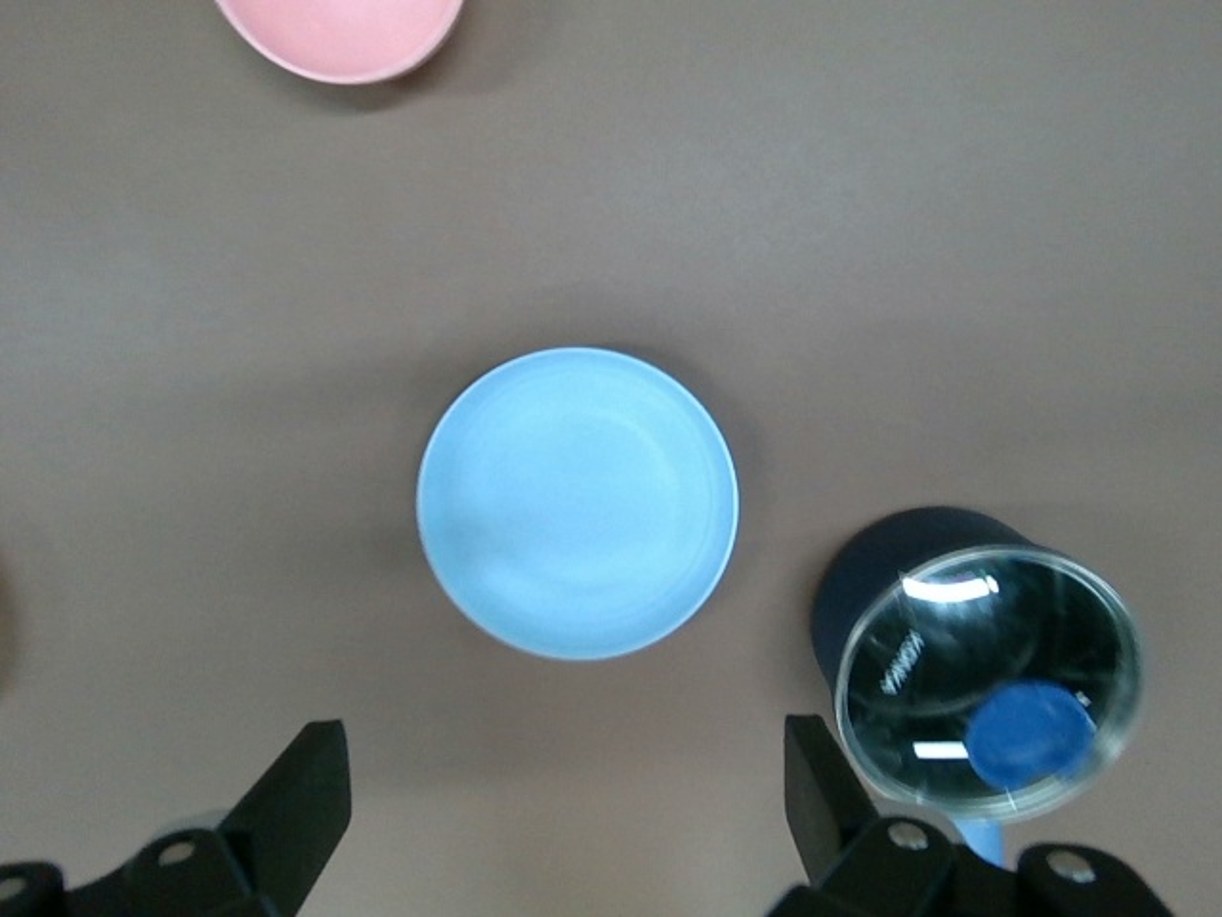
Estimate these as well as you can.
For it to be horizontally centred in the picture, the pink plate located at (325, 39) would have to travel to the right.
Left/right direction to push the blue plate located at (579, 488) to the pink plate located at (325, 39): left.
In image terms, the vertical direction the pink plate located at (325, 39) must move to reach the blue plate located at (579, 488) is down.
